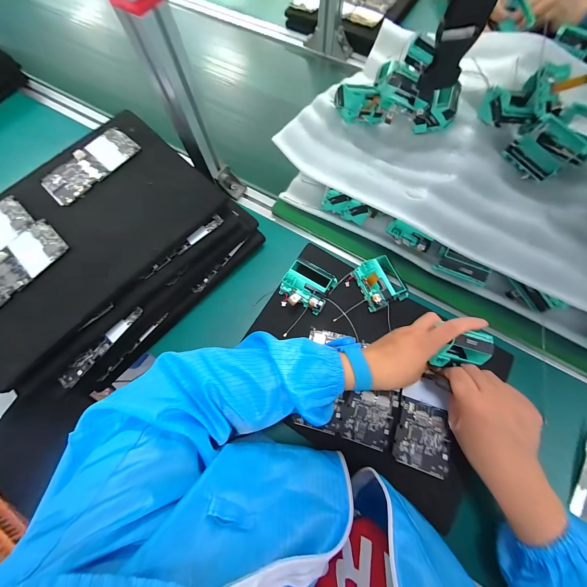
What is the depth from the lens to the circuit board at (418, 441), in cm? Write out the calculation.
Edge pixels: (402, 392), (443, 479)
Actual size across the line of sight ≈ 12.2 cm
Size in pixels = √((443 - 402)² + (479 - 392)²) = 96 px
Focal length ≈ 250 px
Distance from the camera = focal length · actual size / size in pixels = 250 · 12.2 / 96 = 31.8 cm
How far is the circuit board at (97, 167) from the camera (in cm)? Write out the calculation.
Edge pixels: (50, 196), (128, 136)
Actual size across the line of sight ≈ 14.1 cm
Size in pixels = √((128 - 50)² + (196 - 136)²) = 98 px
Distance from the camera = focal length · actual size / size in pixels = 250 · 14.1 / 98 = 36.0 cm
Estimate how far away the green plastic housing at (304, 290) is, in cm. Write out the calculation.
Edge pixels: (308, 261), (282, 306)
Actual size across the line of sight ≈ 7.6 cm
Size in pixels = √((308 - 282)² + (306 - 261)²) = 52 px
Distance from the camera = focal length · actual size / size in pixels = 250 · 7.6 / 52 = 36.5 cm
